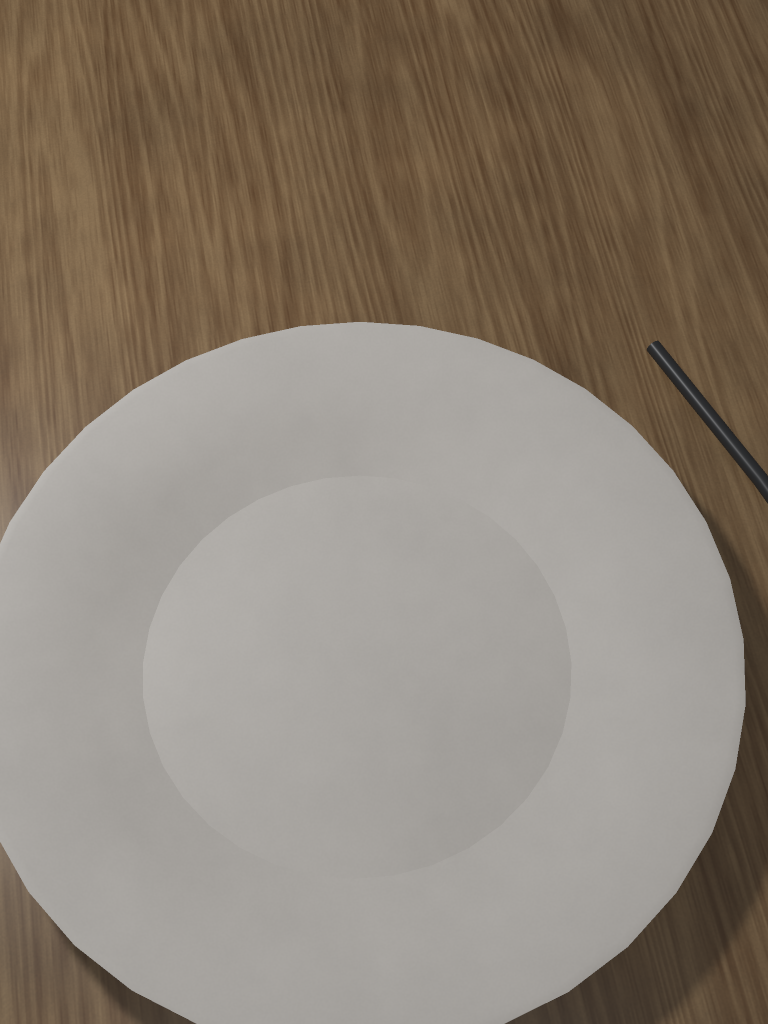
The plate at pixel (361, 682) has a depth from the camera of 44.3 cm.
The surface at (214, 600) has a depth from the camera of 45.7 cm.
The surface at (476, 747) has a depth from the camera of 43.3 cm.
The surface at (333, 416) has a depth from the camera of 48.2 cm.
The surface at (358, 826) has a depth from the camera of 42.1 cm.
